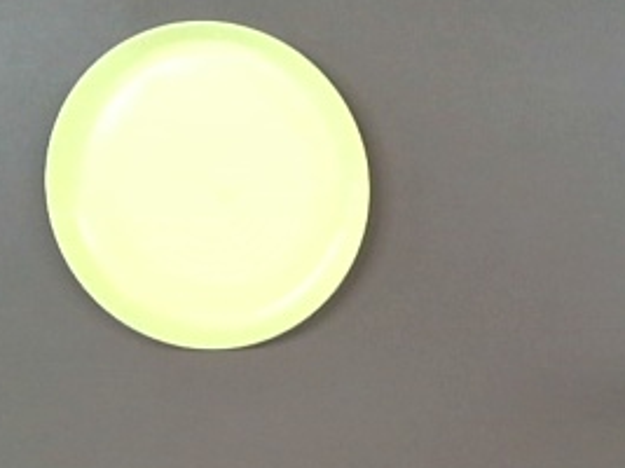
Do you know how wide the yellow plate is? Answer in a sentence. The physical width of the yellow plate comes out to 0.187 m.
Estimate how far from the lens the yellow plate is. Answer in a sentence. The estimated depth of the yellow plate from the camera is 0.529 m.
